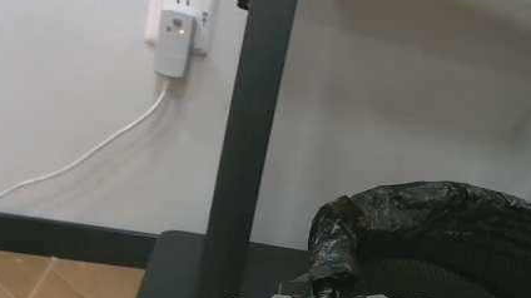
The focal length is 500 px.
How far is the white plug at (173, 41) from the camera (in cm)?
64.6
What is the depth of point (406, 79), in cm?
74.4
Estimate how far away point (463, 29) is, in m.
0.729
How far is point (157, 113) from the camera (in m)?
0.715
